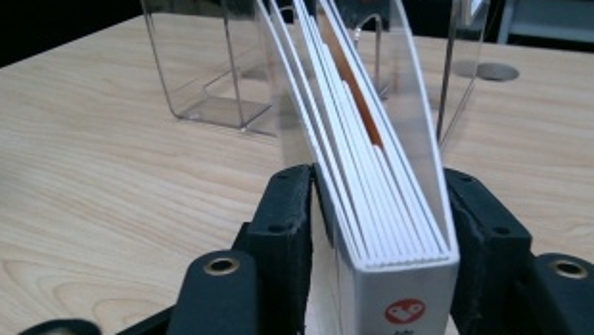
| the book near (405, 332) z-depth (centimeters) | 7.6 |
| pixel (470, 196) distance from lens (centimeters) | 8.4 |
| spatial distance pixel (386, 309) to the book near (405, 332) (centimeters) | 0.8 |
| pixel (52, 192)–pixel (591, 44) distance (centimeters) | 184.1 |
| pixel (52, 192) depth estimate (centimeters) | 31.4 |
